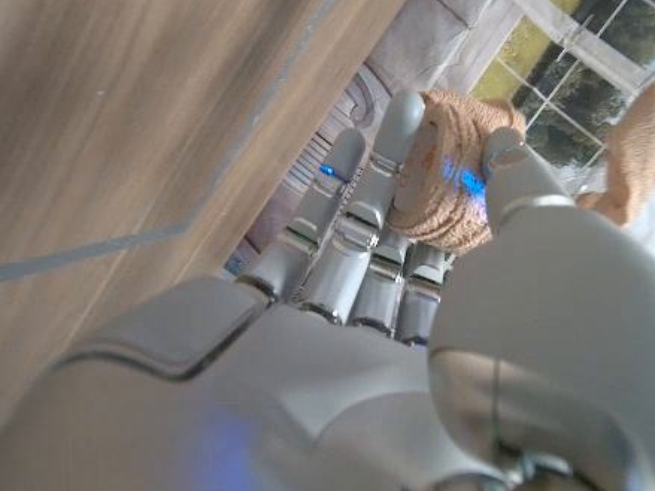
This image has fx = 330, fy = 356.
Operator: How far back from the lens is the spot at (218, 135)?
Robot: 38.4 cm
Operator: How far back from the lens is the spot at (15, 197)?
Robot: 24.5 cm
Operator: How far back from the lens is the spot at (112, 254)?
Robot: 37.6 cm
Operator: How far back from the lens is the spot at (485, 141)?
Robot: 11.2 cm
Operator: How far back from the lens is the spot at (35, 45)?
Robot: 19.3 cm
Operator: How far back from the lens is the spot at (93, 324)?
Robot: 44.7 cm
